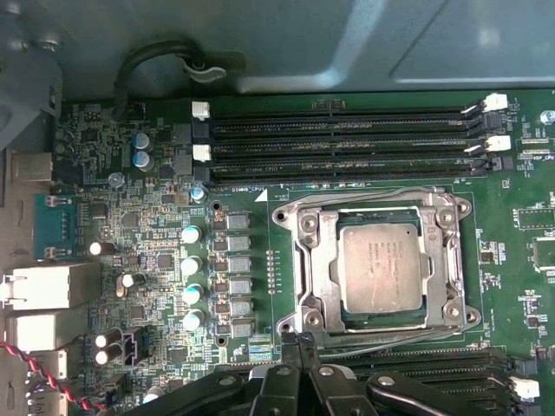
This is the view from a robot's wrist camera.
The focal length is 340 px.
**Which one is less deep in the scene, the point at <477, 70> or the point at <43, 269>?**
the point at <43, 269>

**How far is the point at <181, 245> located from the point at <177, 161>?**
around 4.2 cm

**Taking depth into account, what's the distance between the point at <386, 163> and the point at <506, 334>?**
around 10.7 cm

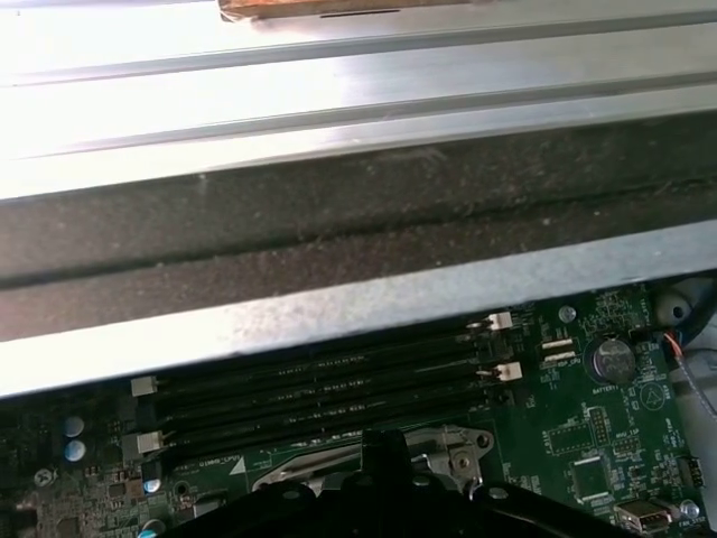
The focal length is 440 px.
**Which one is less deep in the scene, the point at <300, 77> or the point at <247, 418>?**
the point at <247, 418>

**How far is the point at <415, 361> located from the point at <300, 77>?**
around 14.3 cm

**Taking depth into account, what's the distance between the point at <506, 516> and the point at <359, 378>?**
around 10.0 cm

